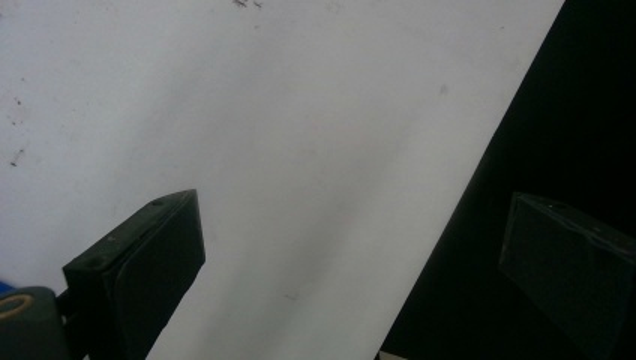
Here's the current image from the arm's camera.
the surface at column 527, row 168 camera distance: 0.196 metres.
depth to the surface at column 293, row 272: 0.184 metres.
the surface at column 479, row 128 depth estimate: 0.191 metres.
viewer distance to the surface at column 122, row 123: 0.170 metres.
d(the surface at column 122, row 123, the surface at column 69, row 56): 0.042 metres.
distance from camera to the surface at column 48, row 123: 0.167 metres.
